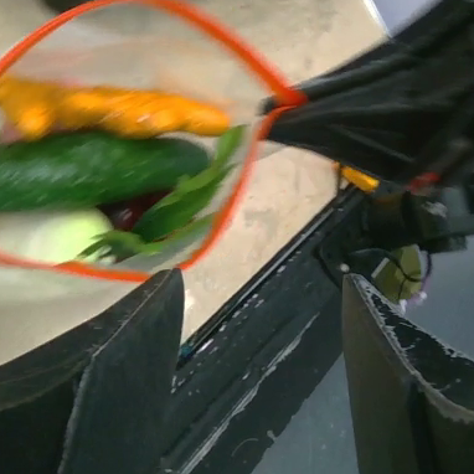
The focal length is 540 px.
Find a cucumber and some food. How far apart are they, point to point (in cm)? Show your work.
Cucumber: at (75, 170), depth ≈ 26.9 cm
Food: at (42, 106), depth ≈ 24.8 cm
Offset in the image plane ≈ 3.0 cm
Depth offset = 26.9 - 24.8 = 2.1 cm
Distance = sqrt(offset in the image plane^2 + depth offset^2) = sqrt(3.0^2 + 2.1^2) = 3.7 cm
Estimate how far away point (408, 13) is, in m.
0.783
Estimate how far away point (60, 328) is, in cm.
39.3
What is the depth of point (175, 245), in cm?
29.1
